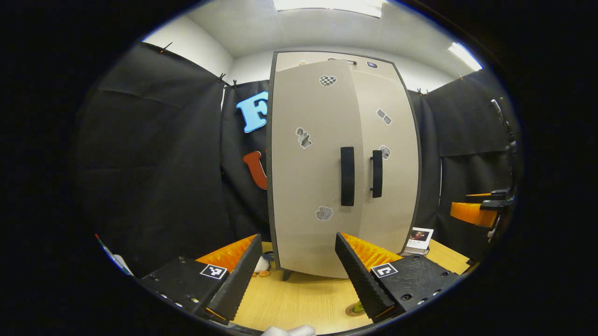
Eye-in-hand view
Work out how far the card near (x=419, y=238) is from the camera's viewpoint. 50.4 cm
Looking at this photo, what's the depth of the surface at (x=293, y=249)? 42.3 cm
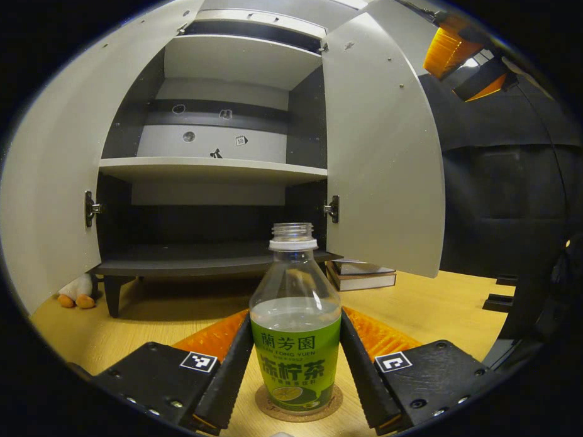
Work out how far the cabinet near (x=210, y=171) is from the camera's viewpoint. 36.9 cm
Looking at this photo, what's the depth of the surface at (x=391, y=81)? 24.8 cm
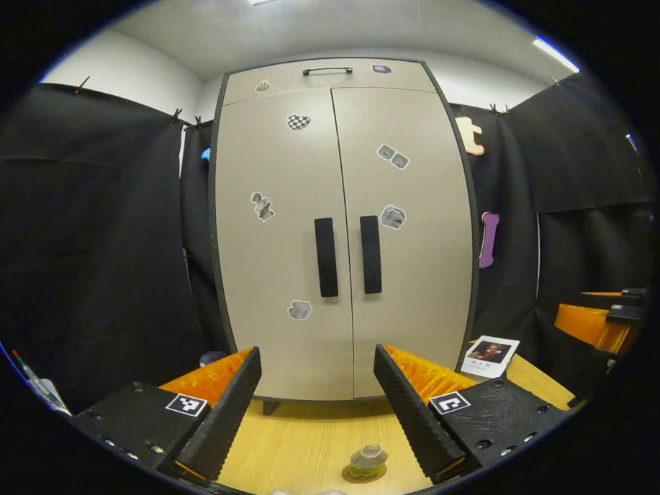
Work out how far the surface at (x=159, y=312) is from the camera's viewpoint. 73.7 cm
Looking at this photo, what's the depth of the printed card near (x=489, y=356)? 50.0 cm
